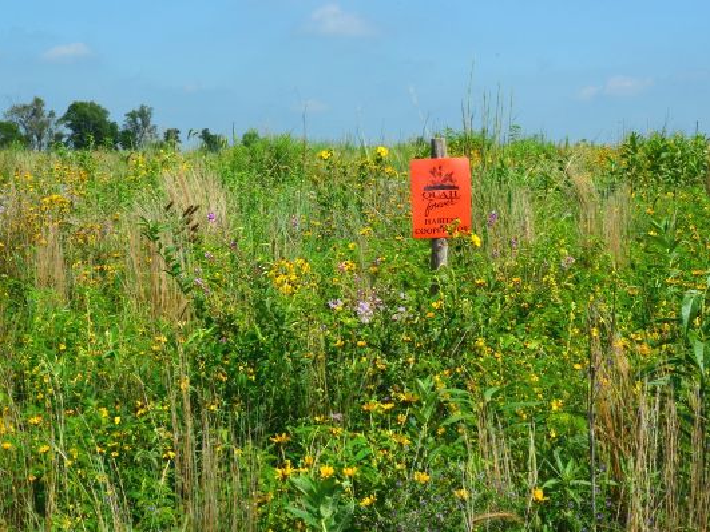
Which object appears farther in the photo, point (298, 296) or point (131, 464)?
point (298, 296)

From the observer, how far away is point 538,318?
200 inches

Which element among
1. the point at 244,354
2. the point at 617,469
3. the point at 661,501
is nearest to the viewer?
the point at 661,501

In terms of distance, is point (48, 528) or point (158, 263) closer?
point (48, 528)

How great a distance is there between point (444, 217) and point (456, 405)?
258 centimetres

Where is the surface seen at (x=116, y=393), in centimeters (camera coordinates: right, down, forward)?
(-107, 57, 410)

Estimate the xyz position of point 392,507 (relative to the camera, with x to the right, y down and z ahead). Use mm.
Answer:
(109, 703, 2661)

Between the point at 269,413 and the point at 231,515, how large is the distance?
85 centimetres

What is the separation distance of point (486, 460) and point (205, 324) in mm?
1770

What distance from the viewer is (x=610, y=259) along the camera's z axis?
634cm

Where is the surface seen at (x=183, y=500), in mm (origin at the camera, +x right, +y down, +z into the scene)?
(-579, 794, 3086)

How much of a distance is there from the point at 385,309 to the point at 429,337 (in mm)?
238

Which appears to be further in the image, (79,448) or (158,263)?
(158,263)

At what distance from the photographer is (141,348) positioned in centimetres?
454

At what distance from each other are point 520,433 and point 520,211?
3.99 meters

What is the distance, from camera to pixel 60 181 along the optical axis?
9613mm

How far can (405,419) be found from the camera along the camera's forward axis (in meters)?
3.35

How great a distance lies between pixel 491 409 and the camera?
3.04m

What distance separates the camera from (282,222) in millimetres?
7453

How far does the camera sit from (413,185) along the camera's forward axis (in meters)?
5.86

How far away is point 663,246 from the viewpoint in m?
3.91

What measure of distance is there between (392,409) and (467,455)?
0.48m

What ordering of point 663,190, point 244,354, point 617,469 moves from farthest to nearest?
point 663,190 → point 244,354 → point 617,469
